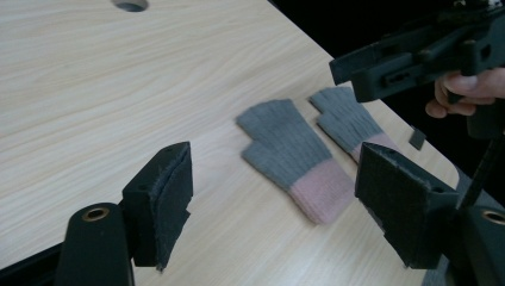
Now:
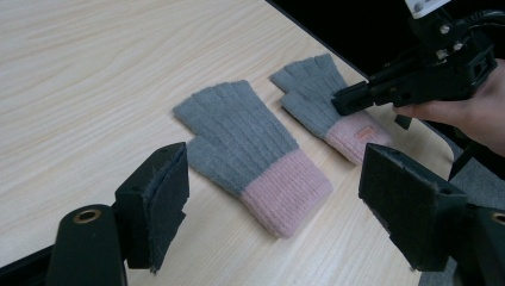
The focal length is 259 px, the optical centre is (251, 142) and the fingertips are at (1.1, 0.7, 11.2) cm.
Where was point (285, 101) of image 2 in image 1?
[321, 120]
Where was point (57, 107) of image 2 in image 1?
[151, 109]
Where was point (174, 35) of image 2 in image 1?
[232, 57]
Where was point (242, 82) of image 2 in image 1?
[287, 100]
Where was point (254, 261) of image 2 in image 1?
[298, 240]
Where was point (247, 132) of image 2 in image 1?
[292, 141]
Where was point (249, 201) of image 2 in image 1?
[296, 194]
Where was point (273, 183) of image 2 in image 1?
[314, 182]
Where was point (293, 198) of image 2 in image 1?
[329, 195]
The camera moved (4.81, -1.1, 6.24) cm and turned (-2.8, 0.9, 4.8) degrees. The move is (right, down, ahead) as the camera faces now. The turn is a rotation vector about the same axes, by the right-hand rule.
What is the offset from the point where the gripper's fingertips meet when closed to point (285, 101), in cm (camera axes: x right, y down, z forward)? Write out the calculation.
In image 1: (321, 120)
Lens distortion: small
Without the rotation = (321, 120) rotated by (2.8, -0.9, -4.8) degrees = (314, 102)
Disparity in x = 314 - 285 = 29 px
Pixels from centre = 314 - 251 = 63 px
Depth = (focal length × move right - pixels from centre × move ahead) / disparity = (259 × 4.81 - 63 × 6.24) / 29 = (1245.79 - 393.12) / 29 = 852.67 / 29 = 29.4 cm
Right of the camera = (x - centre x) × depth / focal length = (285 - 251) × 29.4 / 259 = 3.9 cm
Down from the camera = (y - centre y) × depth / focal length = (101 - 142) × 29.4 / 259 = -4.7 cm
Offset = (right, down, depth) - fingertips = (3.9, -4.7, 29.4) - (1.1, 0.7, 11.2) = (2.8, -5.4, 18.2) cm
Between the fingers? no
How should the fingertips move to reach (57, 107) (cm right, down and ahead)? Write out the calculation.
In image 1: (151, 109)
Lens distortion: small
Without the rotation = (151, 109) rotated by (2.8, -0.9, -4.8) degrees = (143, 105)
Disparity in x = 143 - 57 = 86 px
Pixels from centre = 143 - 251 = -108 px
Depth = (focal length × move right - pixels from centre × move ahead) / disparity = (259 × 4.81 - (-108) × 6.24) / 86 = (1245.79 - (-673.92)) / 86 = 1919.71 / 86 = 22.3 cm
Right of the camera ≈ -16.9 cm
Down from the camera ≈ -3.0 cm
Offset = (right, down, depth) - fingertips = (-16.9, -3.0, 22.3) - (1.1, 0.7, 11.2) = (-18.0, -3.7, 11.1) cm
Between the fingers? no
